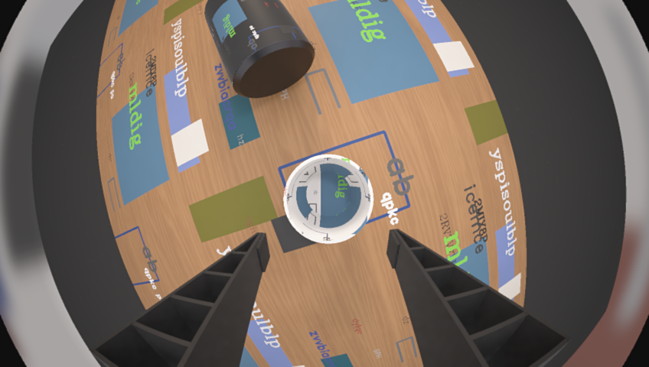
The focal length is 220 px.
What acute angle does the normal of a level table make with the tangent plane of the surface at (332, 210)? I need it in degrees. 90 deg
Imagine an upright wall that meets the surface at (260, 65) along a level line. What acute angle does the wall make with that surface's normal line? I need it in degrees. 90 deg
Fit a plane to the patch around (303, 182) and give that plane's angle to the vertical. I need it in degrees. 15 deg
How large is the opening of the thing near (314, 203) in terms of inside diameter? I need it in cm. 5.7 centimetres
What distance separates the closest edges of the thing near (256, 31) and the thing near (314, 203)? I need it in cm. 7.7 centimetres
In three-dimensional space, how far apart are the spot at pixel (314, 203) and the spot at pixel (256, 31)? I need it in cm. 15.2 centimetres
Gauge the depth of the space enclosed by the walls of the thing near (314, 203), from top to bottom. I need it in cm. 5.0 centimetres
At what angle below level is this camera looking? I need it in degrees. 88 deg
